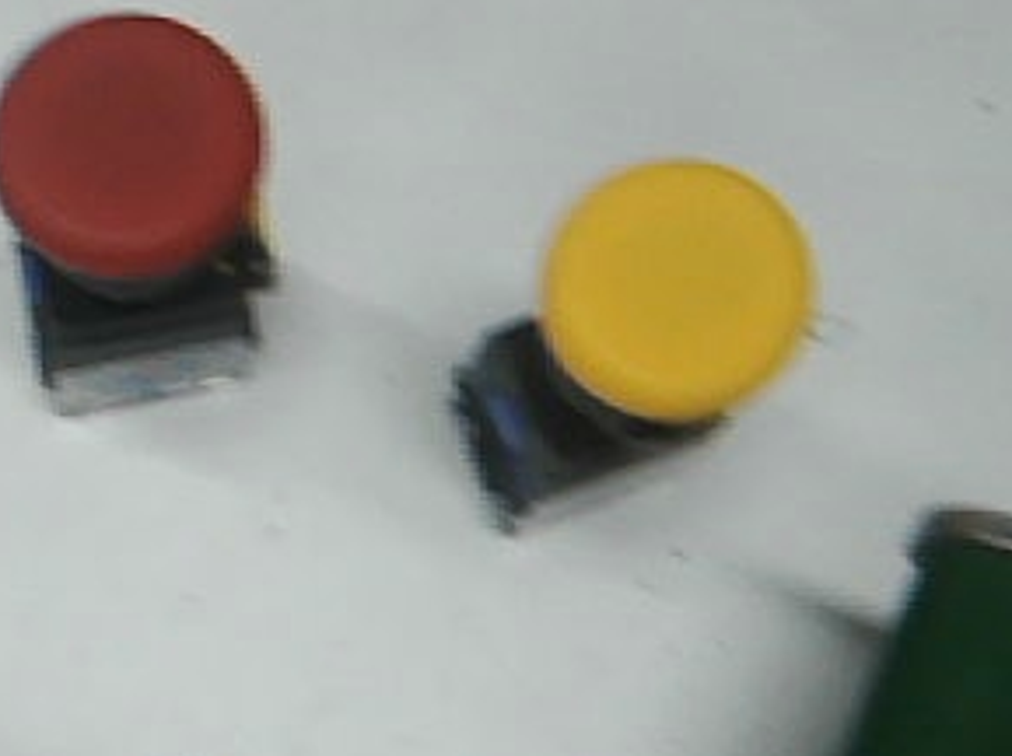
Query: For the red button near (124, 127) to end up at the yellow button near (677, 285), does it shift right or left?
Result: Right.
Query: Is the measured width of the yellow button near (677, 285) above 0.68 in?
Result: Yes.
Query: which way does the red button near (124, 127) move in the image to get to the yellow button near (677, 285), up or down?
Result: Down.
